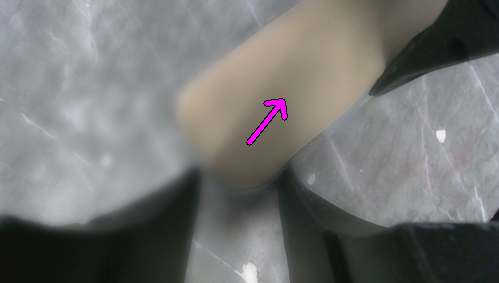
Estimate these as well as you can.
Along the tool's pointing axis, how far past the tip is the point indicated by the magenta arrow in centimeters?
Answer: 1.2 cm
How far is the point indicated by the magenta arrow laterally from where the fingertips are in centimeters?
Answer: right by 2.2 cm
